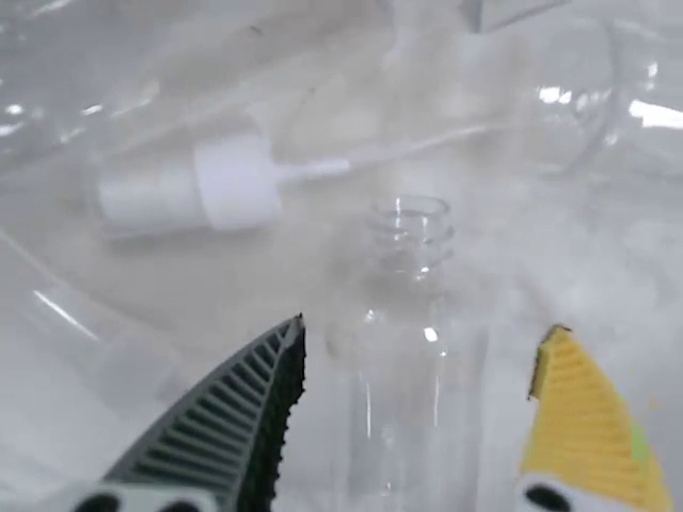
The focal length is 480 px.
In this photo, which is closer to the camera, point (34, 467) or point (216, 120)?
point (216, 120)

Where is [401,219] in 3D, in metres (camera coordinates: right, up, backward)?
(0.018, 0.008, -0.124)

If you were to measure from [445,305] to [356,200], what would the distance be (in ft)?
0.130

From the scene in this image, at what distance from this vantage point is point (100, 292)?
139 mm

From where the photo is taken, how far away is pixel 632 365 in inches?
5.48

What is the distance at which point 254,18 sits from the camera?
0.111m

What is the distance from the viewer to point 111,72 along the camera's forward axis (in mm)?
116

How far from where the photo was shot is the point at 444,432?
0.507 feet

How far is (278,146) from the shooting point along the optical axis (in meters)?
0.120

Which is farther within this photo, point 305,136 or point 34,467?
point 34,467

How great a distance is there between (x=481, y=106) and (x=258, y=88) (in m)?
0.052

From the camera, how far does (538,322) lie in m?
0.135

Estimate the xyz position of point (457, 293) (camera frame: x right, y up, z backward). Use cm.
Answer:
(3.4, -1.1, -13.3)

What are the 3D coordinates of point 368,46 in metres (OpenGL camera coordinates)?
(0.008, 0.047, -0.111)

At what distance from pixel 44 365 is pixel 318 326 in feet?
0.283

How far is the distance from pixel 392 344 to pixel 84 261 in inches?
3.51

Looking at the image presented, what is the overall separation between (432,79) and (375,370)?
8.3 cm

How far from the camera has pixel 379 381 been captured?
0.480ft

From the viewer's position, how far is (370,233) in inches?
4.97

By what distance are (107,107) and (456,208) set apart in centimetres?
9.0
